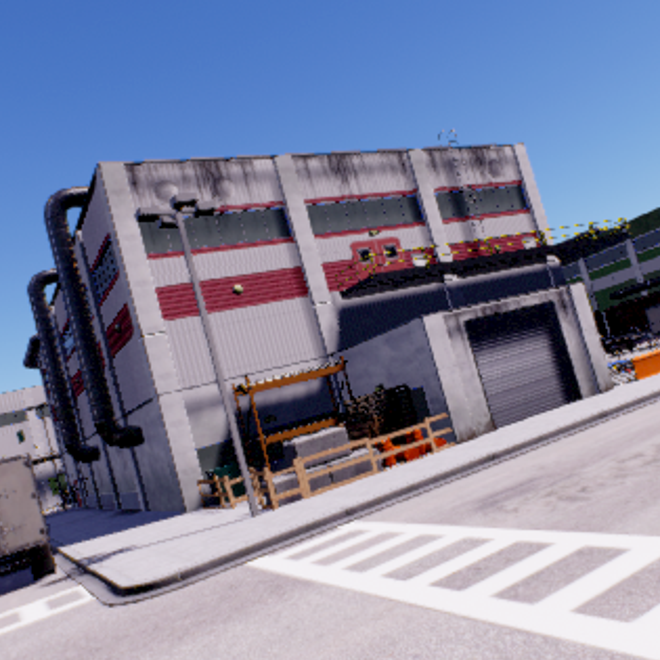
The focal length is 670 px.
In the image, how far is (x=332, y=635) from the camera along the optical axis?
28.4 feet

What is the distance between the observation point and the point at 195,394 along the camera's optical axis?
2874 centimetres

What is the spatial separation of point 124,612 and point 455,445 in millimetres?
13680

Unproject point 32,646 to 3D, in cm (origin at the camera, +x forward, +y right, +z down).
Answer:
(1314, -561, 603)

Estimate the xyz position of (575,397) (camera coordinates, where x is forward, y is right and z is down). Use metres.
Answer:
(27.80, 10.49, 2.89)

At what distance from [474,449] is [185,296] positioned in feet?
47.8

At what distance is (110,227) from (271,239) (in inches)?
277

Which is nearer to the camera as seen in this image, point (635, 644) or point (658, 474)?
point (635, 644)

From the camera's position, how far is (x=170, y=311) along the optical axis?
95.4 ft

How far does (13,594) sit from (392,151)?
26.6m

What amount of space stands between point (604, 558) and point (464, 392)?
1629cm

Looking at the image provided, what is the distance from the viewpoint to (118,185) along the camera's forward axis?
2910cm

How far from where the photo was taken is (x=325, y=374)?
96.2 feet

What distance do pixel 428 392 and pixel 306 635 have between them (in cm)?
1668

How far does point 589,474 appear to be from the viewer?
13802 mm

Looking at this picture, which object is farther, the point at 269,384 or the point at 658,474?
the point at 269,384

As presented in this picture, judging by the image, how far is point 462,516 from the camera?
13.4 metres

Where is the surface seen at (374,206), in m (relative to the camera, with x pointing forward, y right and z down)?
(35.09, 2.39, -6.42)

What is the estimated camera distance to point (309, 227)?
32691 millimetres

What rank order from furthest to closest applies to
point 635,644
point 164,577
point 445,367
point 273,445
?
point 273,445
point 445,367
point 164,577
point 635,644

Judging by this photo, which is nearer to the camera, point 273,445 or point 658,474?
point 658,474

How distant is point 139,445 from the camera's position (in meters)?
32.7

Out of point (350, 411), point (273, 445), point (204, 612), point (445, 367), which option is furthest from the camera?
point (273, 445)
